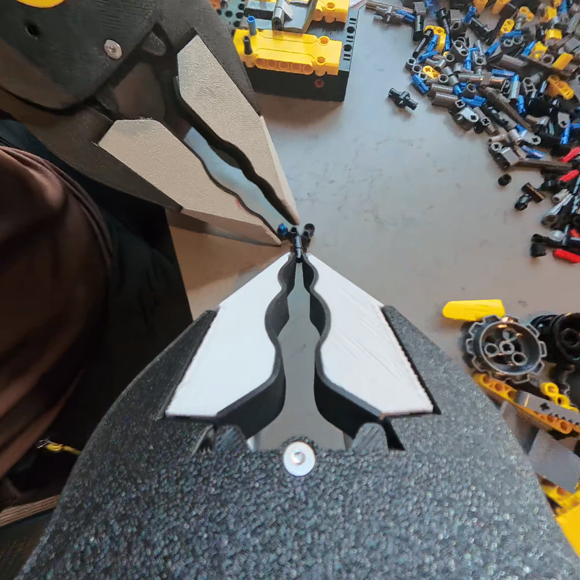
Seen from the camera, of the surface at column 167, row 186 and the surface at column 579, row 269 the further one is the surface at column 579, row 269.
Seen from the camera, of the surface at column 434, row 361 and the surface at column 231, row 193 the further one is the surface at column 231, row 193.
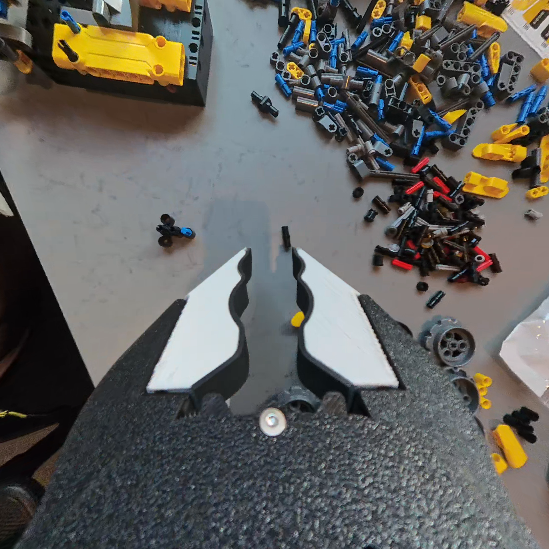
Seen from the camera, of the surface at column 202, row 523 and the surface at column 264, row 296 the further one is the surface at column 264, row 296.
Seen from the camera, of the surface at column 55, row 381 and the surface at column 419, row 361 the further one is the surface at column 55, row 381.
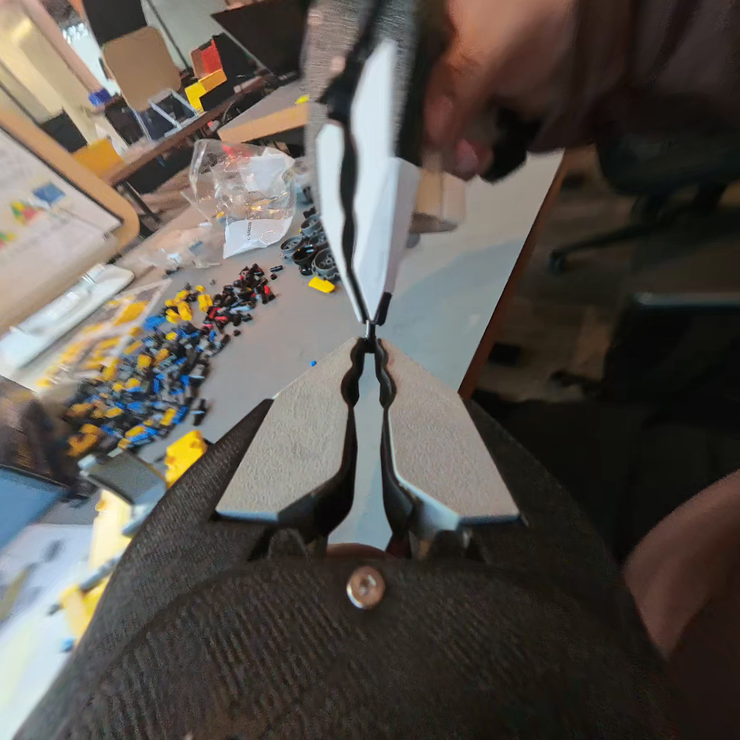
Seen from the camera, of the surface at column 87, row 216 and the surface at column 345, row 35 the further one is the surface at column 87, row 216.
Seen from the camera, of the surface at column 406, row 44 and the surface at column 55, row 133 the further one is the surface at column 55, row 133.
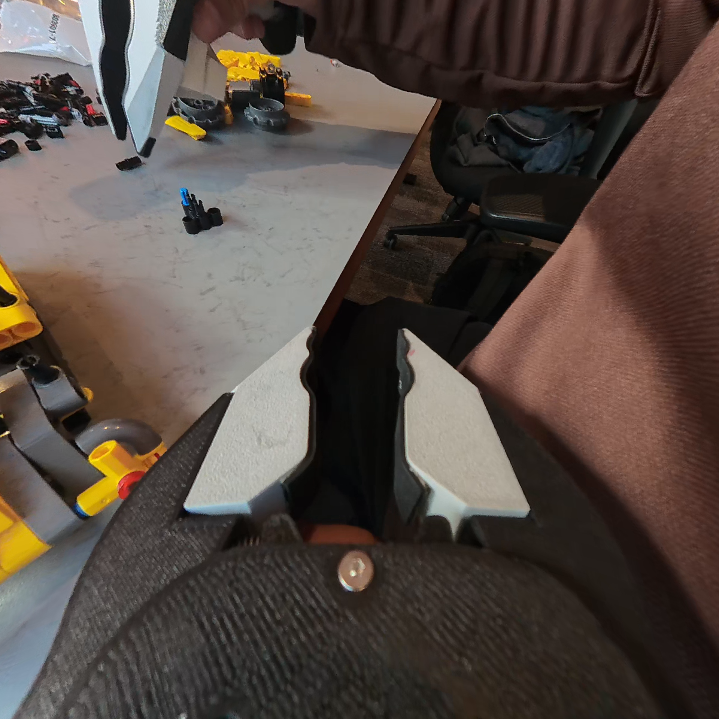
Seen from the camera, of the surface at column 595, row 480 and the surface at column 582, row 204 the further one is the surface at column 582, row 204.
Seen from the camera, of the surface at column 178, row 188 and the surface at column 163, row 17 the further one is the surface at column 178, row 188.
